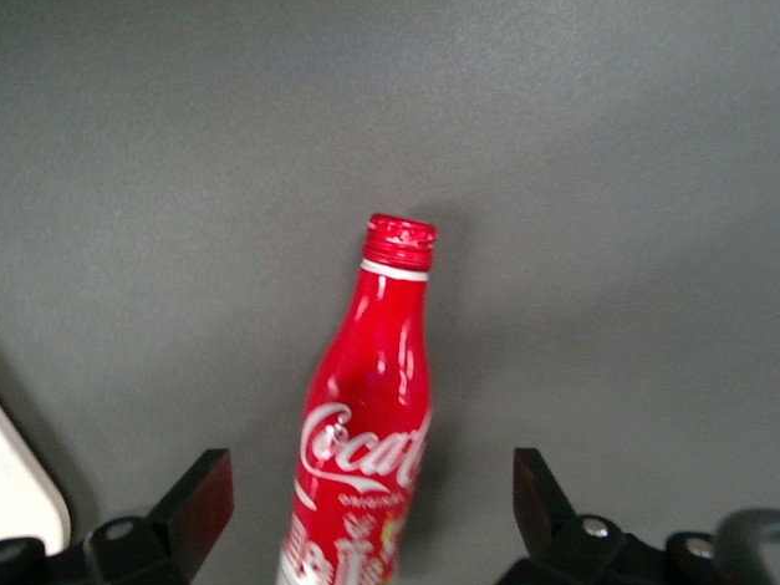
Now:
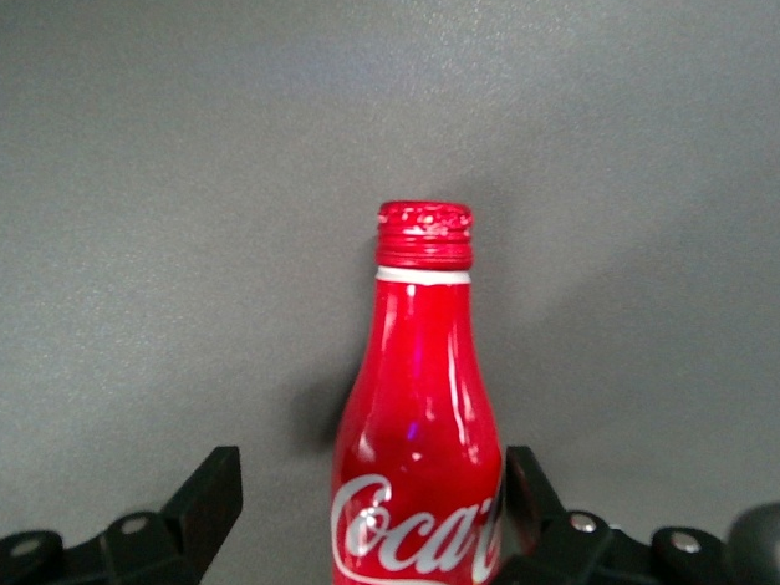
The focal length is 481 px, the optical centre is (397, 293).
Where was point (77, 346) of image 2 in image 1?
[125, 277]
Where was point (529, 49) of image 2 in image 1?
[500, 106]
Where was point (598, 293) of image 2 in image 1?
[524, 300]
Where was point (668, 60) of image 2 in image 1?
[606, 131]
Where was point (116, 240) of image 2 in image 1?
[165, 202]
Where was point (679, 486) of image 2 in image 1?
[562, 455]
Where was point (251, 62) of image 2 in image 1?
[287, 83]
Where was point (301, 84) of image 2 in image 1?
[322, 106]
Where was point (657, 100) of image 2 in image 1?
[592, 160]
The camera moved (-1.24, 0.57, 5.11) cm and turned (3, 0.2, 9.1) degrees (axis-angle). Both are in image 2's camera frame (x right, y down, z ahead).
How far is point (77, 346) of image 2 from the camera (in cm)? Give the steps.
Match in image 1: (125, 277)
Lens distortion: small
Corrected for the turn = (125, 277) rotated by (-3, -0.2, -9.1) degrees = (125, 346)
Shift in x = 125 - 77 = 48 px
Pixels from centre = 125 - 397 = -272 px
Depth = (focal length × move right - pixels from centre × move ahead) / shift = (481 × (-1.24) - (-272) × 5.11) / 48 = (-596.44 - (-1389.92)) / 48 = 793.48 / 48 = 16.5 cm
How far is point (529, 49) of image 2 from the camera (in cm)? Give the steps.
Match in image 1: (500, 106)
Lens distortion: small
Corrected for the turn = (500, 106) rotated by (-3, -0.2, -9.1) degrees = (468, 121)
Shift in y = 121 - 49 = 72 px
Pixels from centre = 121 - 293 = -172 px
Depth = (focal length × move down - pixels from centre × move ahead) / shift = (481 × 0.57 - (-172) × 5.11) / 72 = (274.17 - (-878.92)) / 72 = 1153.09 / 72 = 16.0 cm
